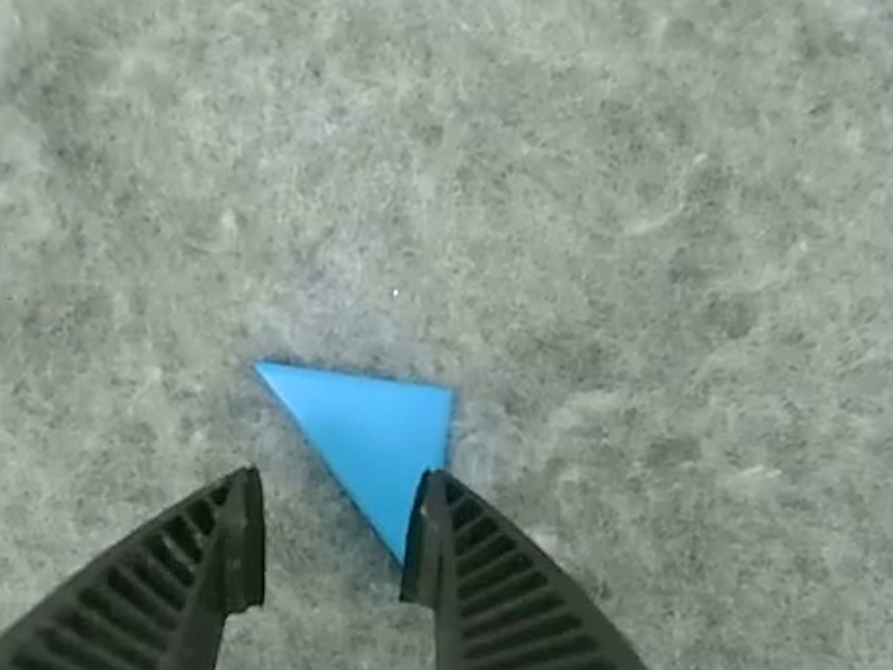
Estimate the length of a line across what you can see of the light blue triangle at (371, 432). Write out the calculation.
True size ≈ 2.2 cm
Opposite edges: (328, 465), (433, 387)
Size in the image = √((433 - 328)² + (465 - 387)²) = 131 px
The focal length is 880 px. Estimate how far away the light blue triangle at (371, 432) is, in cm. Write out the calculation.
Distance = focal length × true size / size in the image = 880 × 2.2 / 131 = 14.8 cm
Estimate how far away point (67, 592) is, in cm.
10.1
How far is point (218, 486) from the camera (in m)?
0.12
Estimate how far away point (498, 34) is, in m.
0.17
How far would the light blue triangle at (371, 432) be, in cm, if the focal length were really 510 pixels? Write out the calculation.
Distance = focal length × true size / size in the image = 510 × 2.2 / 131 = 8.6 cm
